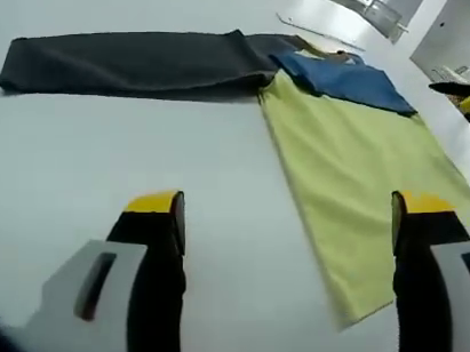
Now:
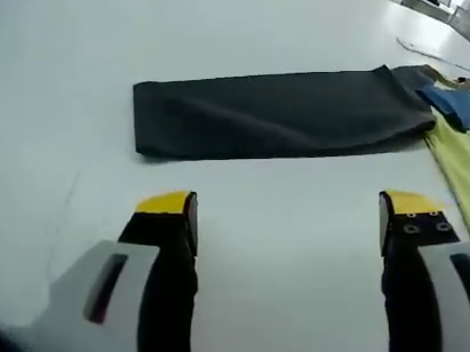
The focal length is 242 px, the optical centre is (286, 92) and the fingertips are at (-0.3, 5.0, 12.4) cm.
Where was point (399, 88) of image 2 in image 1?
[248, 50]
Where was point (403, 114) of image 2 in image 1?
[238, 70]
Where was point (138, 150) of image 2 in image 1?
out of view
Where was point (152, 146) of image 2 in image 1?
[10, 81]
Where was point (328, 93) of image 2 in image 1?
[166, 49]
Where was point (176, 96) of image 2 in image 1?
[38, 47]
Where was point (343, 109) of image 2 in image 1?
[174, 61]
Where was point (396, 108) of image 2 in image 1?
[235, 64]
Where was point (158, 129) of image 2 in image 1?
[19, 70]
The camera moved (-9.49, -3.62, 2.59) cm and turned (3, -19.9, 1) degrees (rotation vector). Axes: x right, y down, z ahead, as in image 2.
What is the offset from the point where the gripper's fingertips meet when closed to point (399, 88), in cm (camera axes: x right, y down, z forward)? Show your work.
Same point in image 1: (248, 50)
Lens distortion: too large to triangulate
Depth ≈ 30.3 cm
Right of the camera ≈ 15.4 cm
Down from the camera ≈ -0.5 cm
From the fingertips = (right, down, depth) − fingertips = (15.4, -0.5, 30.3) − (-0.3, 5.0, 12.4) = (15.7, -5.5, 17.9) cm
Would closing now pinch that exact spot? no
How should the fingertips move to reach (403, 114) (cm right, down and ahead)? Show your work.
Same point in image 1: (238, 70)
Lens distortion: too large to triangulate
Depth ≈ 25.5 cm
Right of the camera ≈ 13.5 cm
Down from the camera ≈ 2.6 cm
From the fingertips = (right, down, depth) − fingertips = (13.5, 2.6, 25.5) − (-0.3, 5.0, 12.4) = (13.8, -2.4, 13.1) cm
Would closing now pinch that exact spot? no
